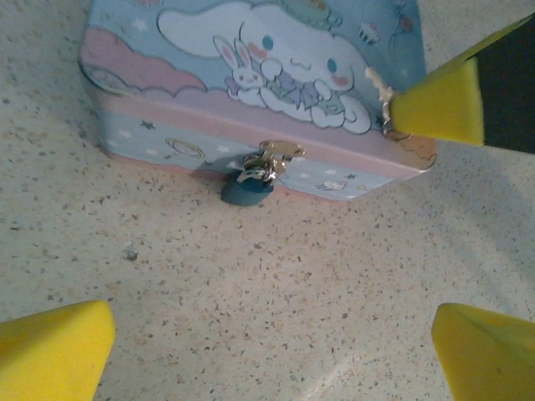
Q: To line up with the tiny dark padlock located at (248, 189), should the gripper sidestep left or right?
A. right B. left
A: B.
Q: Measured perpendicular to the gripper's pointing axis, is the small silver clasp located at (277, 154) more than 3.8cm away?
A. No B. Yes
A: A.
